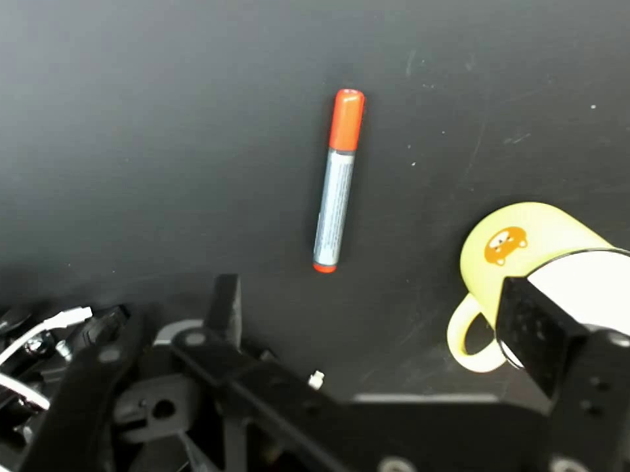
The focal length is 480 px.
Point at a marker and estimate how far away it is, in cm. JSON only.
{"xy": [337, 181], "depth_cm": 32.3}
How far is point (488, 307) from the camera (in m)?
0.31
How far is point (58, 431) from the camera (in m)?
0.09
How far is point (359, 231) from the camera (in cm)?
36.0
